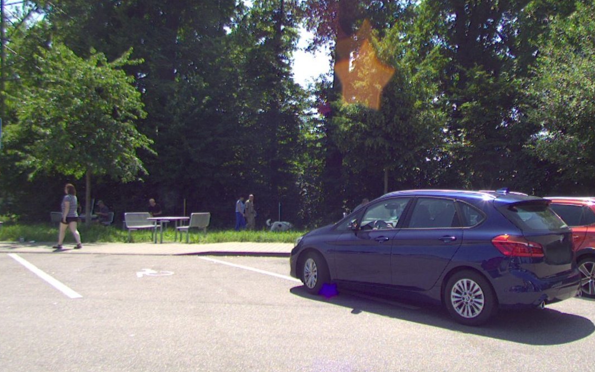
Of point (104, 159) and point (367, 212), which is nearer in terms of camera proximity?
point (367, 212)

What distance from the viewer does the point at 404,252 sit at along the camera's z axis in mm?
7015

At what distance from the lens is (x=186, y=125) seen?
86.0 ft

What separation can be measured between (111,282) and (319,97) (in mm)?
20613

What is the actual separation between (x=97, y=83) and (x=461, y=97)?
19510 millimetres

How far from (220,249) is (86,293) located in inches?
209

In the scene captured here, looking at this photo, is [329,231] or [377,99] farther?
[377,99]

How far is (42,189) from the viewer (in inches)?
1230

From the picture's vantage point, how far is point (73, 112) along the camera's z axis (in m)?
18.1

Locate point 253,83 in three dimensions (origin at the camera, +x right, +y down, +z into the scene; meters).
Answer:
(-2.08, -4.74, 26.74)

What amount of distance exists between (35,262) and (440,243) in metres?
9.05

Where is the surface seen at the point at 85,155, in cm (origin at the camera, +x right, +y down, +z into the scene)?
(-664, -90, 1768)

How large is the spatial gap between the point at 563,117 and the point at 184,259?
13.3 meters

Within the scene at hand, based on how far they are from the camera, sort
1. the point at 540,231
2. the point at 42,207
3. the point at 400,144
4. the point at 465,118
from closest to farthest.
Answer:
the point at 540,231
the point at 400,144
the point at 465,118
the point at 42,207

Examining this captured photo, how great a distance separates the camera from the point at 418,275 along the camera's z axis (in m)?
6.87

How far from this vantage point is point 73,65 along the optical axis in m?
18.5

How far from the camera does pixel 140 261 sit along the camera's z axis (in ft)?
39.9

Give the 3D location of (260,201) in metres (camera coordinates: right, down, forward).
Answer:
(-1.93, 0.77, 29.63)

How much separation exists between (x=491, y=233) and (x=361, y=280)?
6.64 ft

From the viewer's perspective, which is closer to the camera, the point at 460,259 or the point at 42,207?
the point at 460,259

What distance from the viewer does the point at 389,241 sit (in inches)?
285

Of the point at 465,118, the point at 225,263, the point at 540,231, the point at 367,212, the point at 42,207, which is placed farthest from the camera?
the point at 42,207

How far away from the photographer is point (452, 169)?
82.4 ft
